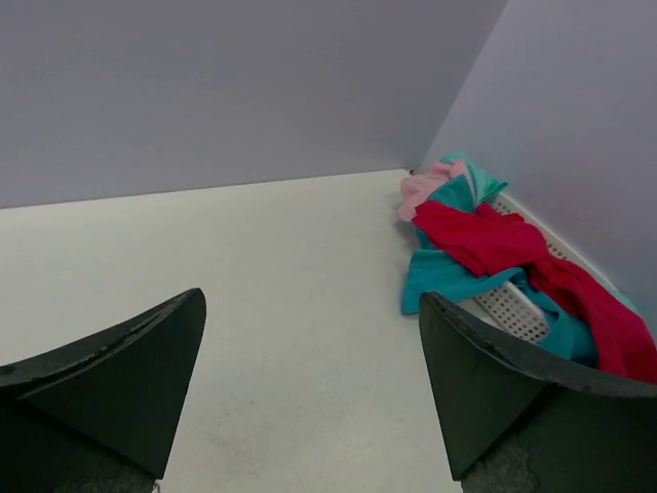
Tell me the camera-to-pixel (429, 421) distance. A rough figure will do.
It's 0.51 m away.
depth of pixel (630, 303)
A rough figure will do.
Maybe 0.67 m.
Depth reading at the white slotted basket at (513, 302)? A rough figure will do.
Estimated at 0.62 m.
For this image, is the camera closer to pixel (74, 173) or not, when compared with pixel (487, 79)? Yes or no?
yes
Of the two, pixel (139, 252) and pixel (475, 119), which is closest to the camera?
Should be pixel (139, 252).
